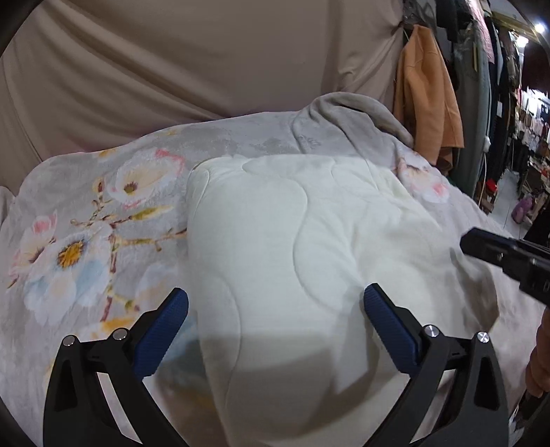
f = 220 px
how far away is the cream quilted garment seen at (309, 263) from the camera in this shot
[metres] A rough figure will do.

Looks like 0.13 m.

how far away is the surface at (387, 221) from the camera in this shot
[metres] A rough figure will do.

Looks like 0.15 m.

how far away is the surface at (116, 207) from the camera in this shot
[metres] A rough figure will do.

Looks like 0.31 m.

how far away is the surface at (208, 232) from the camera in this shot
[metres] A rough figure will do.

Looks like 0.15 m.

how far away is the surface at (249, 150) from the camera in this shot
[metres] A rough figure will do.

Looks like 0.43 m.

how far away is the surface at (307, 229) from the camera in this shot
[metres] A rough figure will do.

Looks like 0.14 m.

